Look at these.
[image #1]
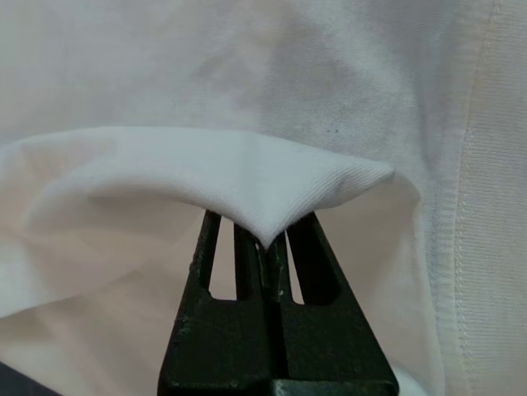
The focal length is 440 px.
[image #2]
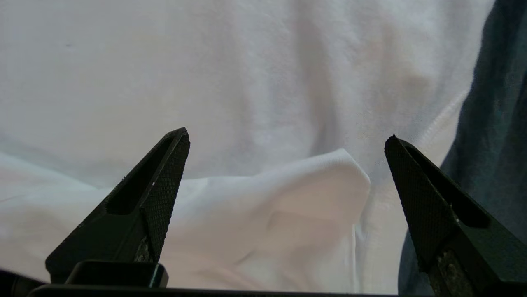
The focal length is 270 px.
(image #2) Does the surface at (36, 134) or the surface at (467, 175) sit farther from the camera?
the surface at (467, 175)
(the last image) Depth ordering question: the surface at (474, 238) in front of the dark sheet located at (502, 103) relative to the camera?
yes
